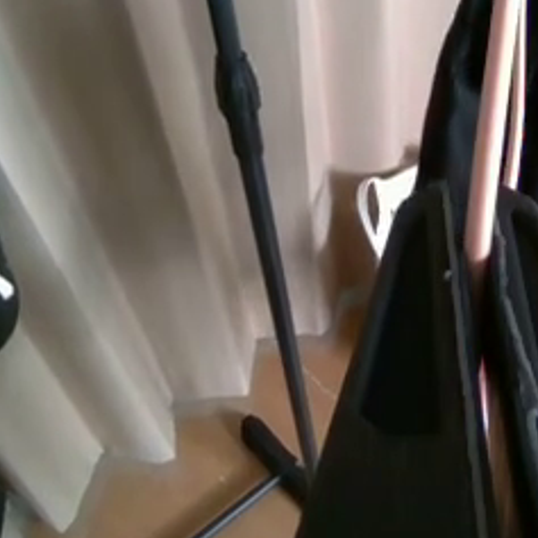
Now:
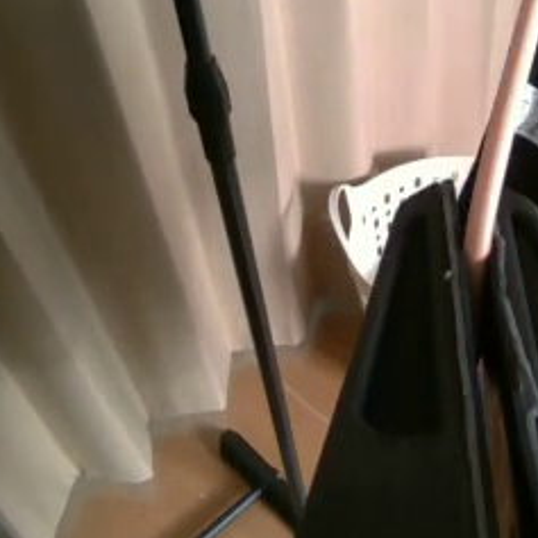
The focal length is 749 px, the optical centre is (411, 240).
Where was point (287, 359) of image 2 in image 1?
[309, 349]
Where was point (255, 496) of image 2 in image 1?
[274, 482]
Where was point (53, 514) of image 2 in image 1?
[76, 489]
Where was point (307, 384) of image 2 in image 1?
[330, 374]
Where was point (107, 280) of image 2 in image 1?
[137, 264]
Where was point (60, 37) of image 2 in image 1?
[96, 25]
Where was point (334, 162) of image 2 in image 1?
[365, 155]
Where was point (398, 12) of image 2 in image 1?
[435, 6]
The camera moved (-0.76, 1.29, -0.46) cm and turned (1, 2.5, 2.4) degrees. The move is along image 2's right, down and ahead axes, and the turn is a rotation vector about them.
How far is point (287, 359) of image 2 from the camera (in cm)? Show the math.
Match in image 1: (309, 349)
Lens distortion: small
Without the rotation = (309, 349) rotated by (-1, -2.5, -2.4) degrees = (280, 368)
Disparity in y = 368 - 359 = 9 px, too small to triangulate
Depth by eye ~ 136.2 cm
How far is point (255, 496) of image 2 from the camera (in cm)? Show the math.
Match in image 1: (274, 482)
Lens distortion: small
Without the rotation = (274, 482) rotated by (-1, -2.5, -2.4) degrees = (250, 505)
Disparity in y = 505 - 496 = 9 px, too small to triangulate
Depth by eye ~ 115.8 cm
